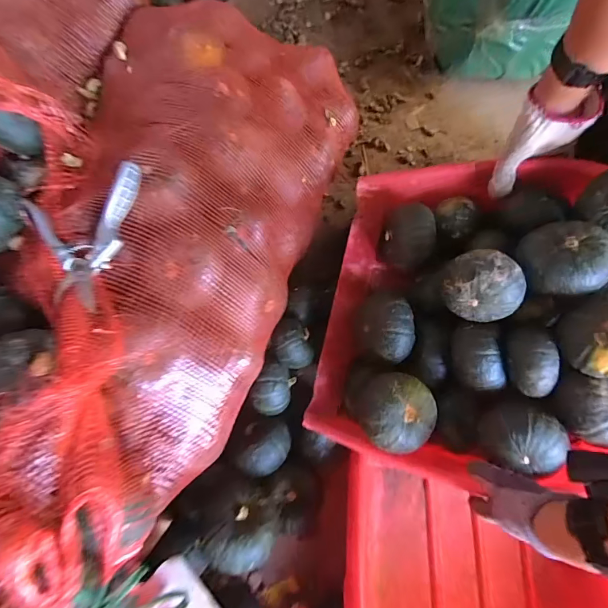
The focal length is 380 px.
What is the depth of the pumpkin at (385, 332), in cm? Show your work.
Opposite edges: (385, 292), (385, 362)
Actual size parallel to the image plane ≈ 10.5 cm
Apparent size = 362 - 292 = 70 px
Depth = focal length × actual size / apparent size = 380 × 10.5 / 70 = 57.0 cm
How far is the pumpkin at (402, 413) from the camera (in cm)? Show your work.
Opposite edges: (396, 372), (396, 454)
Actual size parallel to the image plane ≈ 11.4 cm
Apparent size = 454 - 372 = 82 px
Depth = focal length × actual size / apparent size = 380 × 11.4 / 82 = 52.8 cm
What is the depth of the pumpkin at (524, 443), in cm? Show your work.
Opposite edges: (478, 439), (569, 439)
Actual size parallel to the image plane ≈ 11.6 cm
Apparent size = 569 - 478 = 91 px
Depth = focal length × actual size / apparent size = 380 × 11.6 / 91 = 48.4 cm
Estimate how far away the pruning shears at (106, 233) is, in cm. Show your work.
Opposite edges: (136, 164), (55, 302)
Actual size parallel to the image plane ≈ 19.3 cm
Apparent size = √((136 - 55)² + (302 - 164)²) = 160 px
Depth = focal length × actual size / apparent size = 380 × 19.3 / 160 = 45.8 cm
